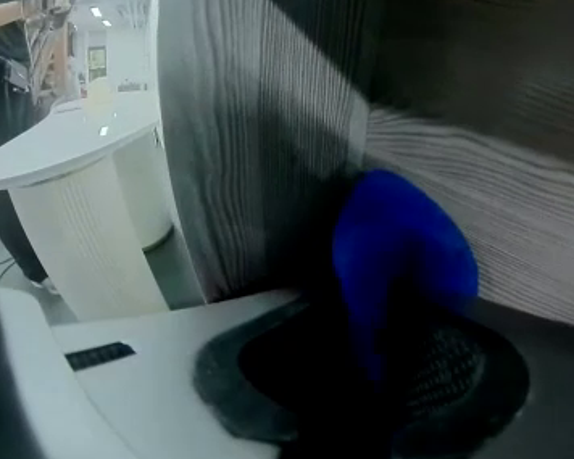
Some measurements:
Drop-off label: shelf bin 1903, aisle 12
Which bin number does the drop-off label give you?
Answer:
Bin 1903
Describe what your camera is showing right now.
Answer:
A rounded blue object stands out in a shadowy corner between wood-grain panels, above a dark rounded shape, with a white-topped curved counter in a bright room at the left.
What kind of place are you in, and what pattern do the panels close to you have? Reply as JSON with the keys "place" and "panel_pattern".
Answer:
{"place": "indoor room", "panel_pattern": "wood grain"}
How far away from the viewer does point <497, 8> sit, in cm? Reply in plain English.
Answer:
Around 5.7cm.
